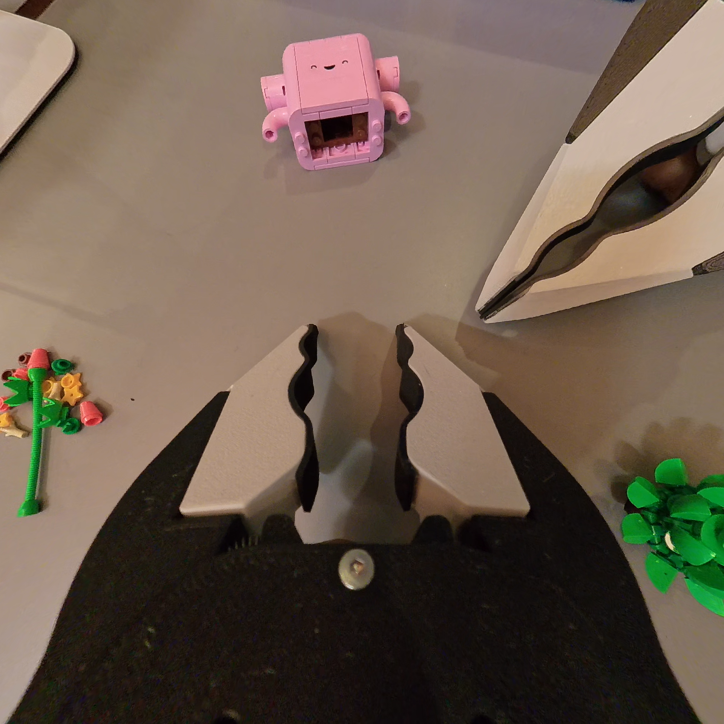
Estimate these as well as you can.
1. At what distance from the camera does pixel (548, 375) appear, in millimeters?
146 mm
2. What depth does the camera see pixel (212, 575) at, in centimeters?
4.9 cm
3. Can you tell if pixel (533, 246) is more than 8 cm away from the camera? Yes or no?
yes
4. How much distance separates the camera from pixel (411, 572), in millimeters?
50 mm
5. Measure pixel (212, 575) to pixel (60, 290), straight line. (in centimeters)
19.8 cm
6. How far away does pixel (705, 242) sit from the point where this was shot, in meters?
0.090 m
